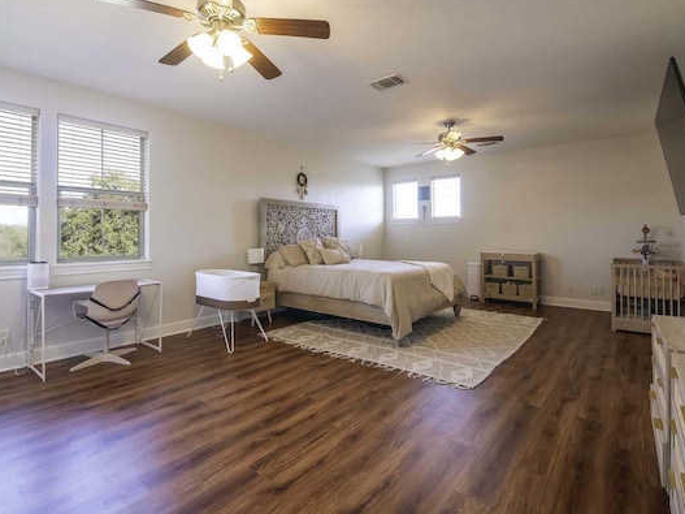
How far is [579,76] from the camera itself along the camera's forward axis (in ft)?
11.4

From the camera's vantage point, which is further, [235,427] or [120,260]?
[120,260]

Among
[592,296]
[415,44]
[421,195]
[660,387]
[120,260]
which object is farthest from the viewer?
[421,195]

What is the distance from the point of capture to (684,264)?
459 cm

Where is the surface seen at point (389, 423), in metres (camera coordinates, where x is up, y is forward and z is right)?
(-1.04, 2.36, 0.28)

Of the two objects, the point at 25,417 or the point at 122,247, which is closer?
the point at 25,417

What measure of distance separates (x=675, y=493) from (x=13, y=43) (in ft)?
15.4

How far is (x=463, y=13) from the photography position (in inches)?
97.3

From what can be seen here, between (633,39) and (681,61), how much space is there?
72 cm

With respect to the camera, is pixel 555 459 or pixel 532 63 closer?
pixel 555 459

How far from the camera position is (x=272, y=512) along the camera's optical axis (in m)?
1.57

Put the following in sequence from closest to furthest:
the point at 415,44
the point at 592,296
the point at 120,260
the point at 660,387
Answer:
the point at 660,387
the point at 415,44
the point at 120,260
the point at 592,296

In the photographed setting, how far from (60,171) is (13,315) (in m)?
1.39

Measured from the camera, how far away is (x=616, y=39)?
285 cm

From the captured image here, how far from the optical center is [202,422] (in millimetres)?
2300

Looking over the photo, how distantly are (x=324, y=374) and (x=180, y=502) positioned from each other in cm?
165

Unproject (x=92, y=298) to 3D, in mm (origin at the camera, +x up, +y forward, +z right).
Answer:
(-352, 3018, -2132)

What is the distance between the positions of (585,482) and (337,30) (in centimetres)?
302

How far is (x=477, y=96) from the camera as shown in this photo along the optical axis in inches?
155

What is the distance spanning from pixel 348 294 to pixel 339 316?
56 centimetres

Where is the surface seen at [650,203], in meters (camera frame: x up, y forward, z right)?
(0.75, 5.50, 4.29)

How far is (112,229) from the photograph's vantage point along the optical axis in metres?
3.79

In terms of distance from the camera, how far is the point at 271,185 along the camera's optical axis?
5444mm
